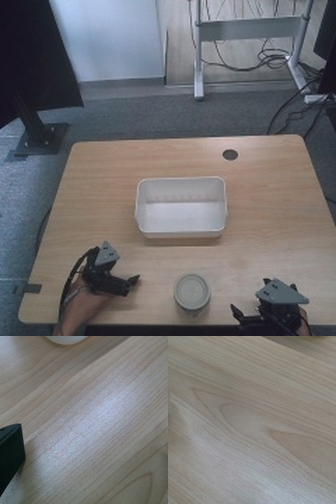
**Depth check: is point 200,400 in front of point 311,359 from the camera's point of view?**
Yes

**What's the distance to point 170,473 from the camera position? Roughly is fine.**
Around 156 mm.

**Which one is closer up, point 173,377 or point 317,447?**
Point 317,447 is nearer.

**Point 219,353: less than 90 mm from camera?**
No

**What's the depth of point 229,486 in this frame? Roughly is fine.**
It's about 152 mm away.

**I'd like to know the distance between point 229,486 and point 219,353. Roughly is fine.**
They're about 128 mm apart.

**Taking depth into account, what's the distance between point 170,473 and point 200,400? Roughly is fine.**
They're about 64 mm apart.

